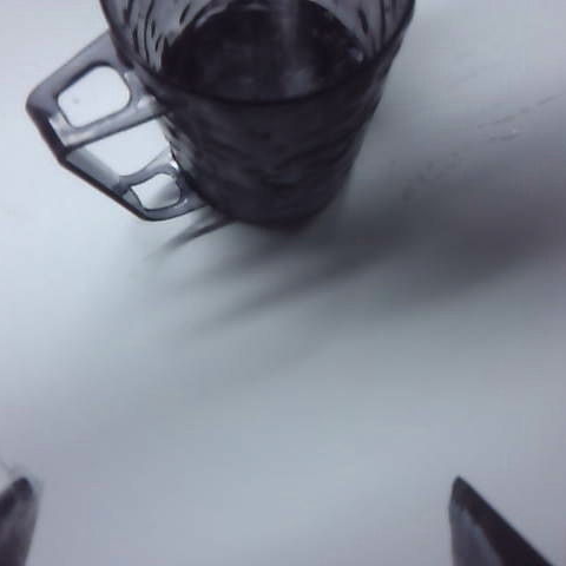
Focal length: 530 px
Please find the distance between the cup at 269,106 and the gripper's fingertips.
About 8.1 cm.
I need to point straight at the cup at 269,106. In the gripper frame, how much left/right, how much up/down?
0.4 cm to the right, 5.6 cm up.
